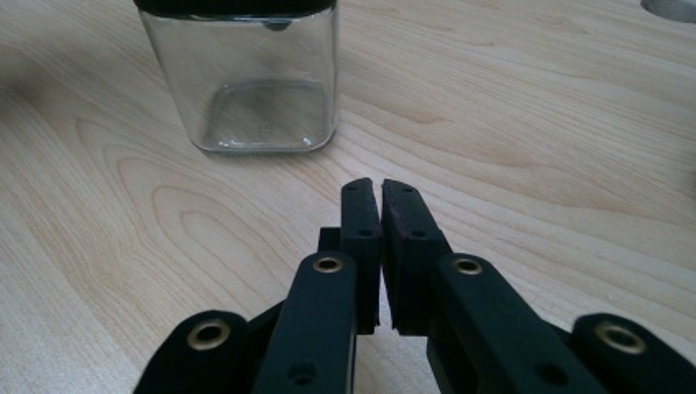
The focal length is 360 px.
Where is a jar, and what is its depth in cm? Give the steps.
Pixel: (248, 84)
Edge pixels: (164, 77), (337, 77)
Apparent size = 337 − 164 = 173 px
Actual size ≈ 6.8 cm
Depth = focal length × actual size ÷ apparent size = 360 × 6.8 ÷ 173 = 14.2 cm
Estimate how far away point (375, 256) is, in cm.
7.7
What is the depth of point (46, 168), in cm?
16.8
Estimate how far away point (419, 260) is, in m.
0.07
